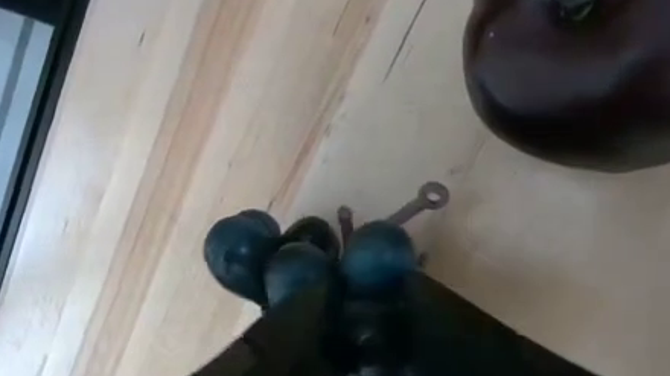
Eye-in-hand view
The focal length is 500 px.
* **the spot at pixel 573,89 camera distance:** 8.2cm
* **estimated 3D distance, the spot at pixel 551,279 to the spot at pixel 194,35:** 15.1cm
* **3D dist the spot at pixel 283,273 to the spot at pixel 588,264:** 7.4cm
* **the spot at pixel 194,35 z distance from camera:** 19.2cm
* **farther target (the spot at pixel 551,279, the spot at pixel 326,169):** the spot at pixel 326,169
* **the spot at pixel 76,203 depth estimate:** 22.4cm
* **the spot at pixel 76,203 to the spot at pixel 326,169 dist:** 13.3cm
